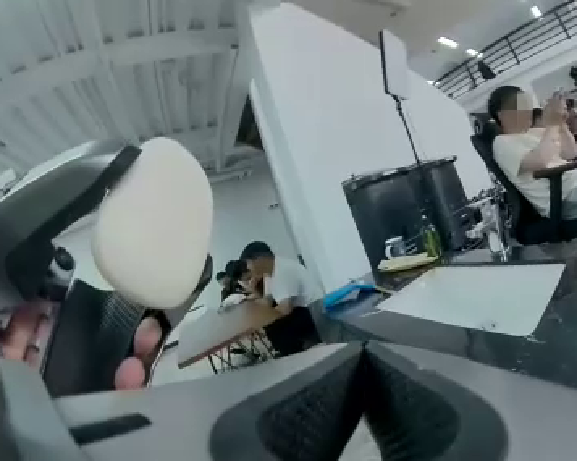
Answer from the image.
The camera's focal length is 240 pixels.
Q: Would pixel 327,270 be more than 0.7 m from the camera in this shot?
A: yes
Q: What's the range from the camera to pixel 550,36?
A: 2.26 m
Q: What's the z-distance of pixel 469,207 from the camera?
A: 2.04 m
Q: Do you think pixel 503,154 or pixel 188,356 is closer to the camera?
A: pixel 503,154
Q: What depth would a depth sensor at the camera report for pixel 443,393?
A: 0.05 m
